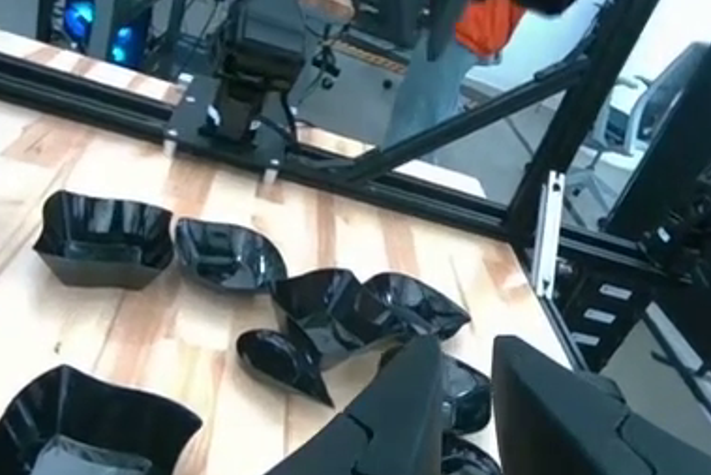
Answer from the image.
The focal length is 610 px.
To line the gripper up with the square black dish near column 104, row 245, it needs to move 25.6 centimetres left.
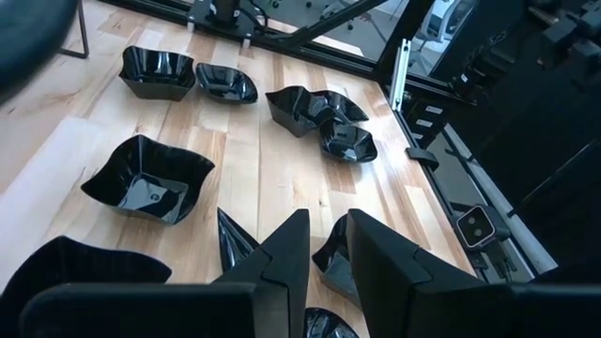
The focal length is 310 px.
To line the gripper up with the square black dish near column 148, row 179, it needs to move 16.9 centimetres left.
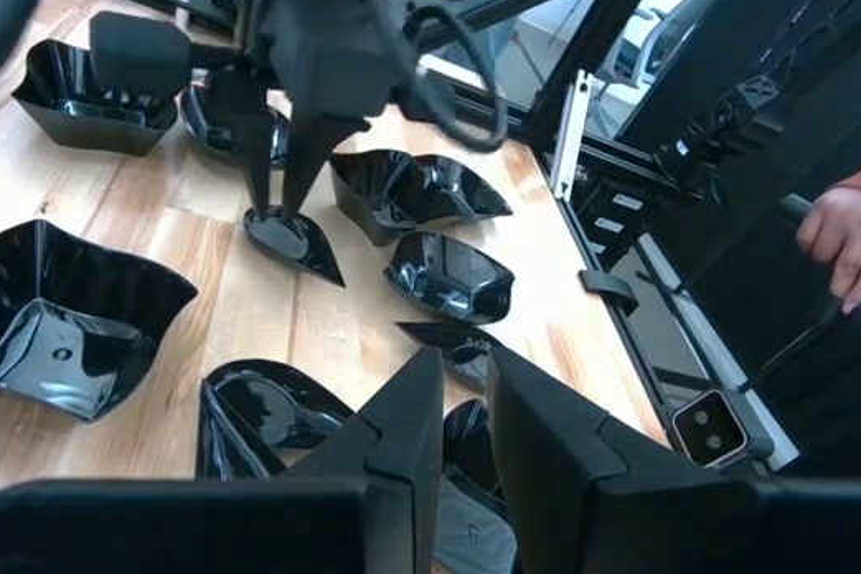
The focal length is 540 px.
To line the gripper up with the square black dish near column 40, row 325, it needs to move 19.2 centimetres left.
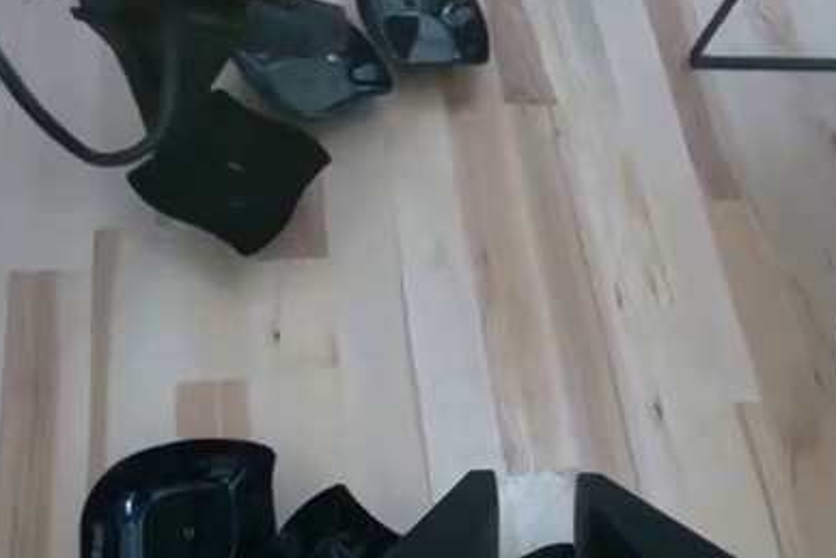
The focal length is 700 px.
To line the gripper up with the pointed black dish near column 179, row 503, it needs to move 15.2 centimetres left.
